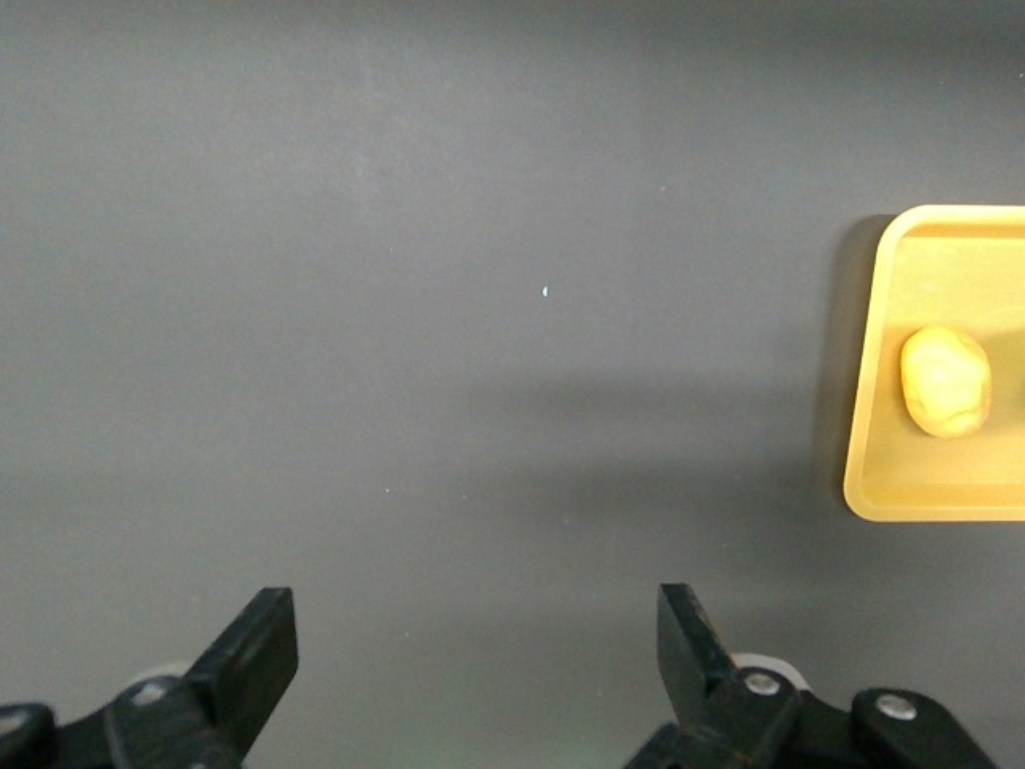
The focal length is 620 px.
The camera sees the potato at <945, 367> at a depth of 48.0 centimetres.
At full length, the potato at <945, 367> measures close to 8.9 centimetres.
